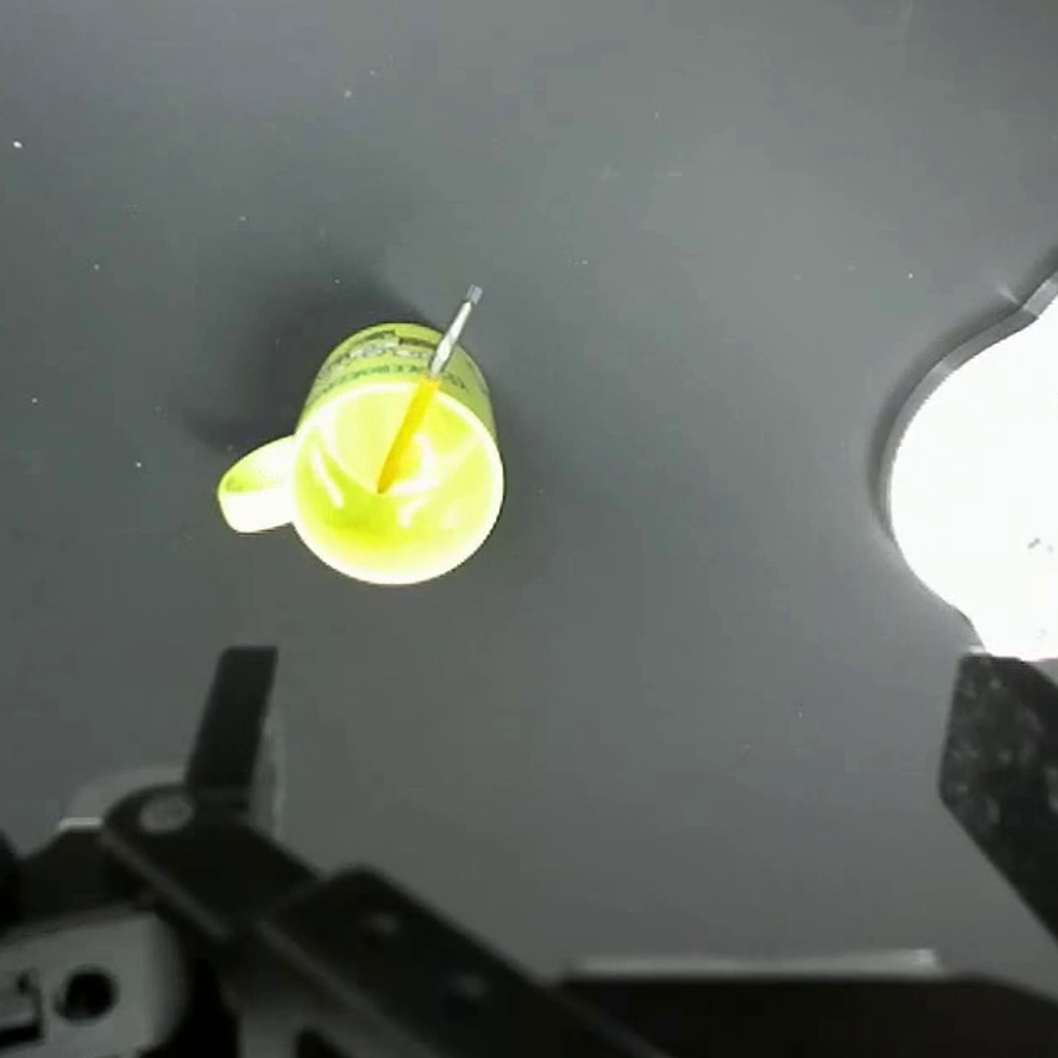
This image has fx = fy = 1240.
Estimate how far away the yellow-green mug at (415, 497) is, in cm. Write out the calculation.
True size ~ 9.0 cm
Opposite edges: (306, 401), (476, 550)
Apparent size = sqrt((476 - 306)**2 + (550 - 401)**2) = 226 px
Depth = focal length * true size / apparent size = 1240 * 9.0 / 226 = 49.4 cm
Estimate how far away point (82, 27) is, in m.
0.515
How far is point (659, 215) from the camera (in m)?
0.539
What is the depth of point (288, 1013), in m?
0.091
